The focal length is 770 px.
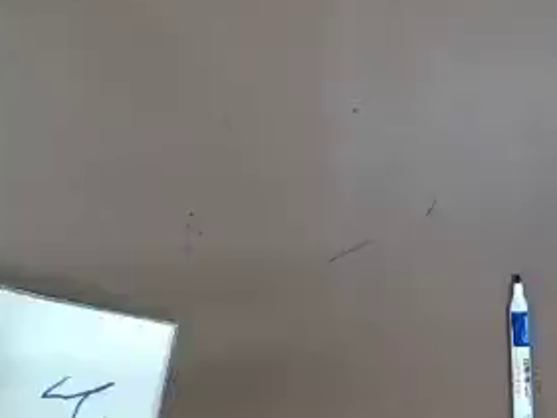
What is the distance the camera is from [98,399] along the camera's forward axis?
0.642 m

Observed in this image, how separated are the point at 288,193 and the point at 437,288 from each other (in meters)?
0.143

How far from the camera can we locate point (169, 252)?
637 mm

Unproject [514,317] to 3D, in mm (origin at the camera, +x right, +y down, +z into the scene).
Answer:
(190, 88, 600)

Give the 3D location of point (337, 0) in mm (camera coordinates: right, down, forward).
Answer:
(49, -167, 615)

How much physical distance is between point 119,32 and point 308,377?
31.6 centimetres

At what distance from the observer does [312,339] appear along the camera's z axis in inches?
24.66

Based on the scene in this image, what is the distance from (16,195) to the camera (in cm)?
65.1

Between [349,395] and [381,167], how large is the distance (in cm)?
18.8

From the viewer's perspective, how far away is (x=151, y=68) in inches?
24.98

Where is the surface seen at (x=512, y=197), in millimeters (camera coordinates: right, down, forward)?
(189, -10, 603)

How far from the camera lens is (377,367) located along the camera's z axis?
62.1cm

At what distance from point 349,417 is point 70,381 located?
8.92 inches

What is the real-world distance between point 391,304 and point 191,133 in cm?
21.2

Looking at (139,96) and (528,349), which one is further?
(139,96)

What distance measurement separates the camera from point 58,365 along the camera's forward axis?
644mm

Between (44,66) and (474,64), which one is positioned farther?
(44,66)

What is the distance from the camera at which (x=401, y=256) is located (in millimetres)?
616

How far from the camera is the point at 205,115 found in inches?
24.82

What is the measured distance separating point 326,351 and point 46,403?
22.8 centimetres

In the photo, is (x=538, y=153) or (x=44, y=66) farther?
(x=44, y=66)
